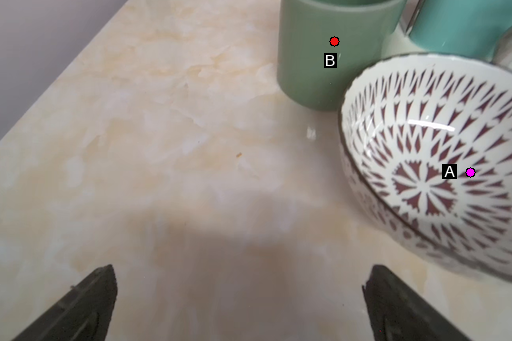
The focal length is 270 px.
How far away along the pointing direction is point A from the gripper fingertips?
6.0 cm.

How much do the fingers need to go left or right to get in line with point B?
5.9 cm right.

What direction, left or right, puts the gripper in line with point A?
Right.

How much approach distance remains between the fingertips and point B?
10.7 cm.

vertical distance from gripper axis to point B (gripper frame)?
6.2 cm up.

